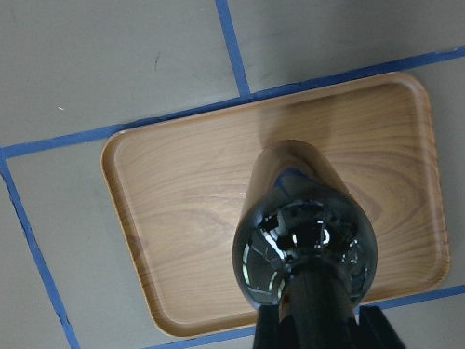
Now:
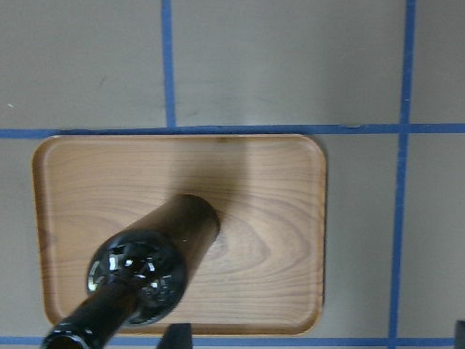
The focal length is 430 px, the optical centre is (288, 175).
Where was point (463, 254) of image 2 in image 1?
out of view
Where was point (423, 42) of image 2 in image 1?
out of view
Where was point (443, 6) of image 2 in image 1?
out of view
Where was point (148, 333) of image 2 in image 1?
hidden
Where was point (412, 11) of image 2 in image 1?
out of view
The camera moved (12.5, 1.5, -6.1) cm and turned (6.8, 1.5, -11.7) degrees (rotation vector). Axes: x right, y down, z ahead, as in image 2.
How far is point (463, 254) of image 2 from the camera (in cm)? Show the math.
In image 1: out of view, so can't triangulate
Depth ≈ 47.9 cm
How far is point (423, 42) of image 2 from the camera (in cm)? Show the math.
In image 1: out of view, so can't triangulate
Depth ≈ 44.4 cm
